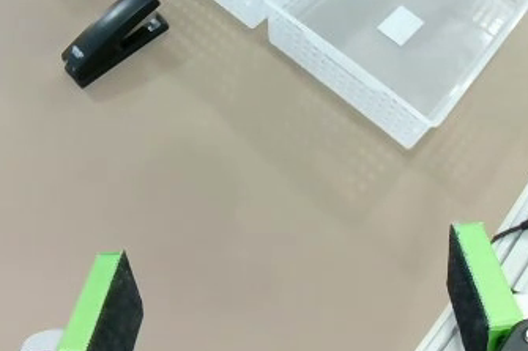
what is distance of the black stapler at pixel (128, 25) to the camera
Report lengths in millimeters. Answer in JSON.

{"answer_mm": 567}

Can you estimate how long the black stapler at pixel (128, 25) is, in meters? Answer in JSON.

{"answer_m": 0.117}

